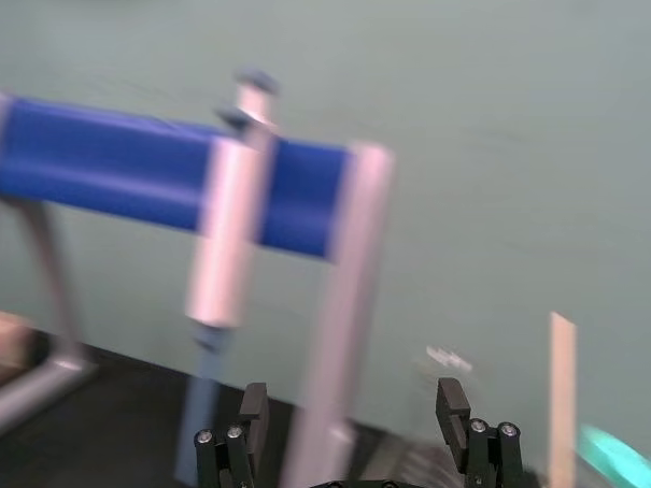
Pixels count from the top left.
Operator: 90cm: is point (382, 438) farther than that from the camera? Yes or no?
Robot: No.
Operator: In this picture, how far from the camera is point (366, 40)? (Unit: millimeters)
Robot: 584mm.
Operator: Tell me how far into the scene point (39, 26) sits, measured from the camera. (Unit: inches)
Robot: 28.2in.
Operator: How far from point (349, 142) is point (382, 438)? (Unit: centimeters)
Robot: 40.1cm.
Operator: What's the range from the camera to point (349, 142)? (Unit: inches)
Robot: 24.5in.
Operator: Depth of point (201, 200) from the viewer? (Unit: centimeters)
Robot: 27.0cm.
